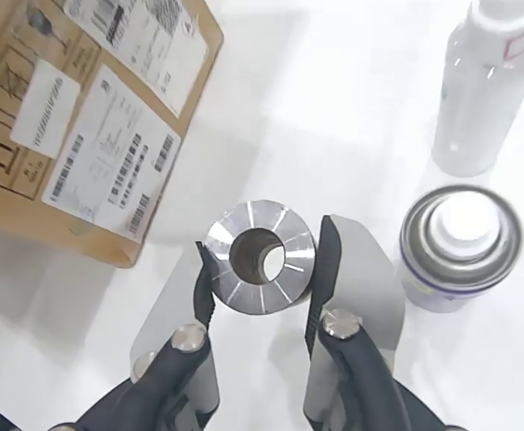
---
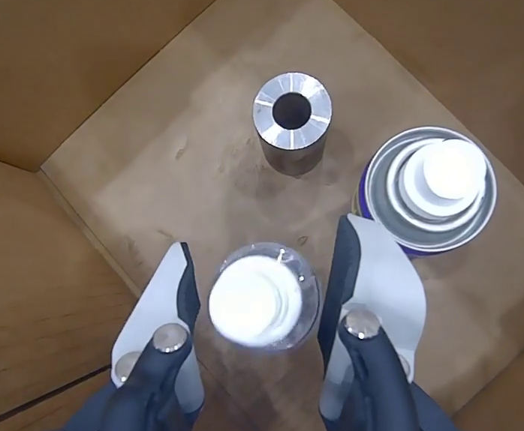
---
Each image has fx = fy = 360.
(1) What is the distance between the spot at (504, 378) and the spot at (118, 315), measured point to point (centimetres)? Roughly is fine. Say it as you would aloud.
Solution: Twenty-two centimetres
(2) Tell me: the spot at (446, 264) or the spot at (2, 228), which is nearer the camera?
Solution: The spot at (2, 228)
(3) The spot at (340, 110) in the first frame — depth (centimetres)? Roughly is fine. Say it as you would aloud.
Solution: Twenty-nine centimetres
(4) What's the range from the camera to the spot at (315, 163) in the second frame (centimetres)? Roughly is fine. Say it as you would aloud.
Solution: Twenty-one centimetres
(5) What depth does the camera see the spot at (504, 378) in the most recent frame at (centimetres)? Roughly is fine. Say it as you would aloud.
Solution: Twenty centimetres
